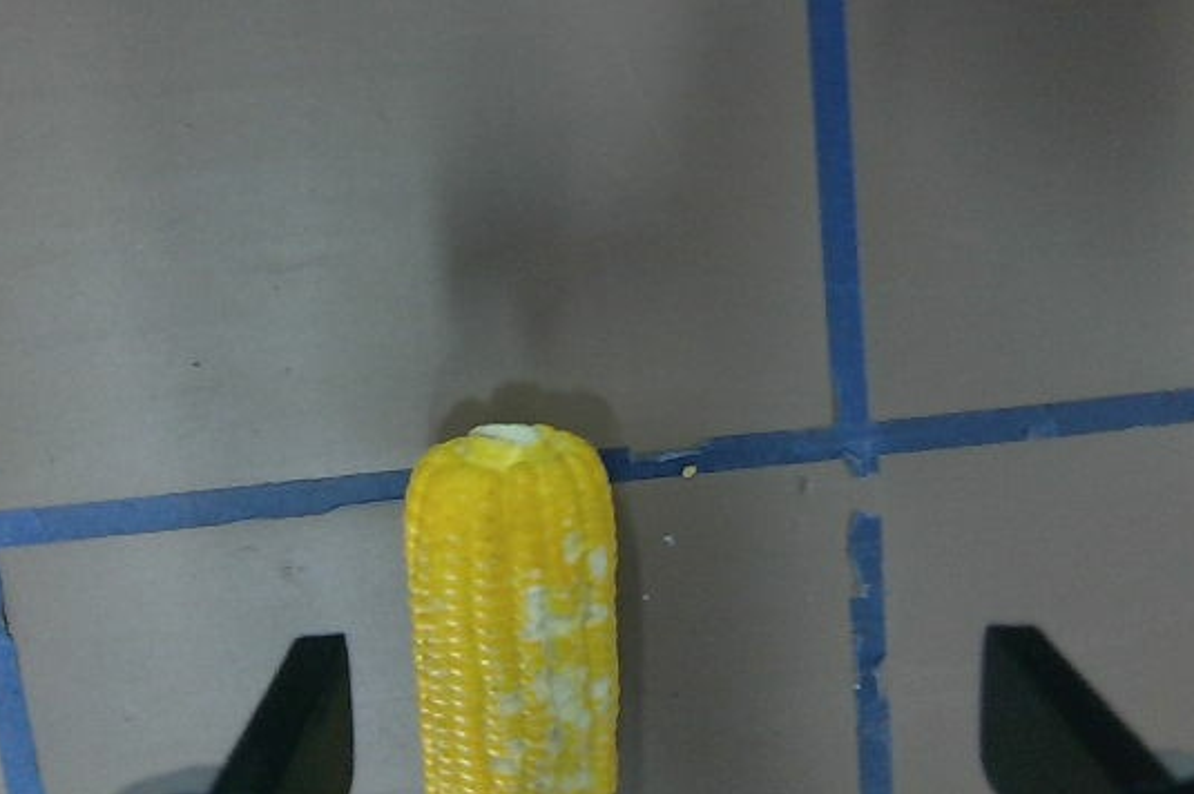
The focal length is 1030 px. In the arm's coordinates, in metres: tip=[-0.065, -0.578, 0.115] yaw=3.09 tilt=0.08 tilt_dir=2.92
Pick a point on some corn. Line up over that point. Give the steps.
Corn: at (509, 502)
Going straight down, the gripper lands at: (604, 477)
Error right in the picture ≈ -0.022 m
Error up in the picture ≈ -0.002 m
Picture right, in the arm's axes = (cos(yaw), sin(yaw)) = (cos(3.09), sin(3.09)) = (-0.999, 0.052)
Picture up, in the arm's axes = (-sin(yaw), cos(yaw)) = (-0.052, -0.999)
Move = error right × picture right + error up × picture up = -0.022 × (-0.999, 0.052) + (-0.002) × (-0.052, -0.999) = (0.022, 0.001) m
Goal = tip + move = (-0.065, -0.578) + (0.022, 0.001) = (-0.043, -0.577) m
Length of the move = √(0.022² + 0.001²) = 0.022 m
Lined up to begin with (within 0.02 m)? 0.022 ≥ 0.02, so no
